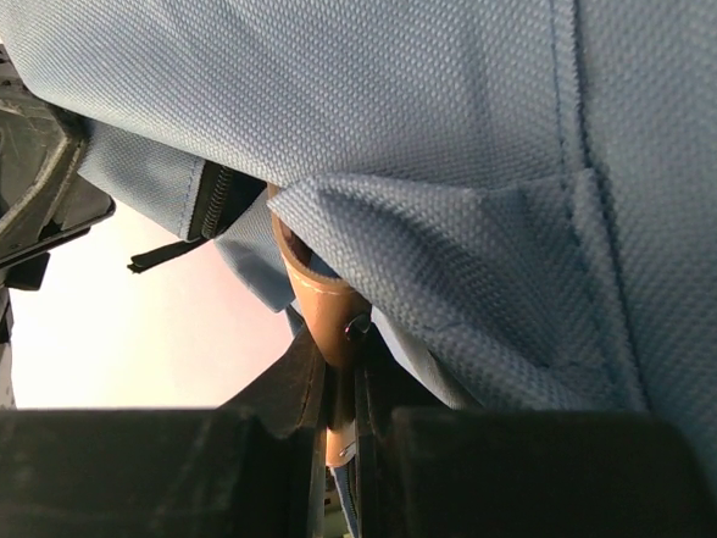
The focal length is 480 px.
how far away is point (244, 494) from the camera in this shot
40 mm.
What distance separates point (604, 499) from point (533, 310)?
67 mm.
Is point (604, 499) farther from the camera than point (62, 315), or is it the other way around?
Point (62, 315).
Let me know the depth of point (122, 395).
741 mm.
